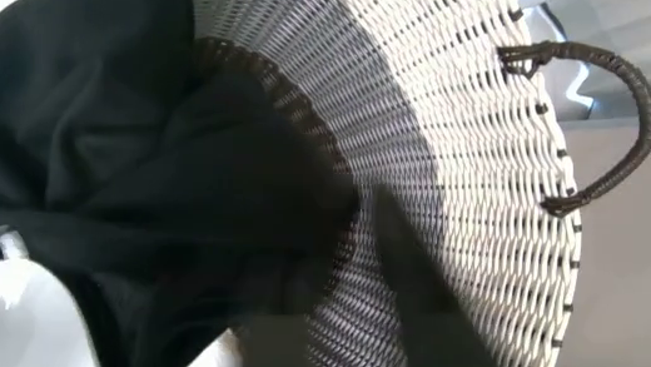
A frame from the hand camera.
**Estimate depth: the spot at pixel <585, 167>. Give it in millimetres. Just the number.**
968

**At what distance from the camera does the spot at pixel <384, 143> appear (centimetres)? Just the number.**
50.0

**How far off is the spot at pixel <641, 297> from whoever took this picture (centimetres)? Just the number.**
79.5

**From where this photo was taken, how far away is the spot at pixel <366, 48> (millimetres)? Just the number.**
432

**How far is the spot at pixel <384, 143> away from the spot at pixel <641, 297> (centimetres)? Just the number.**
67.5

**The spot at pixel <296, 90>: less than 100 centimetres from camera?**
Yep.

